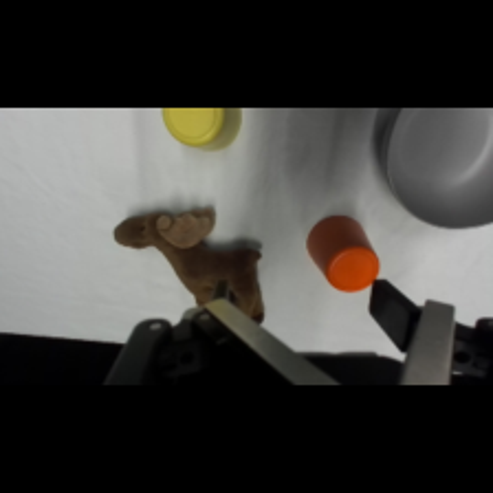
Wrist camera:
Assuming grippers parked at each side edge of the image and the closer one picks things up, will the right gripper pick up the orange cup at pixel 342,254? Answer: yes
If the orange cup at pixel 342,254 is going to bump into the brown toy animal at pixel 199,256 by moving sideways, it has to move which way in the picture, left or right? Answer: left
